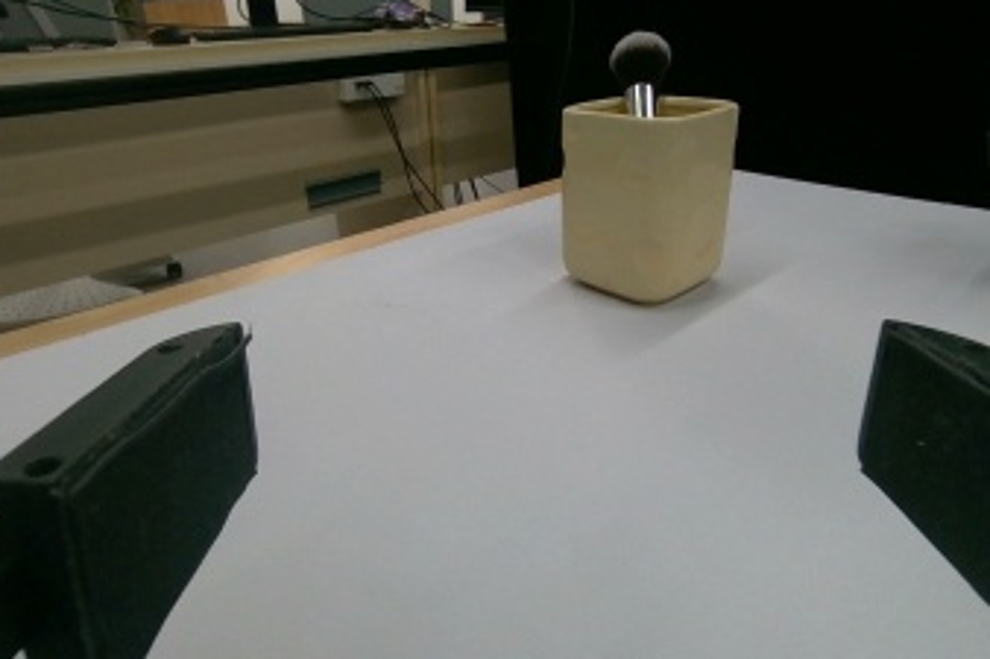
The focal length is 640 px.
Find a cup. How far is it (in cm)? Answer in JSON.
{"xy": [648, 168], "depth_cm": 33.5}
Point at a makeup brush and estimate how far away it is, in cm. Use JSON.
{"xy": [642, 51], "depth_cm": 37.0}
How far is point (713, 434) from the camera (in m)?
0.261
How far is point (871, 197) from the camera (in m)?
0.563
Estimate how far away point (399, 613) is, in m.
0.188
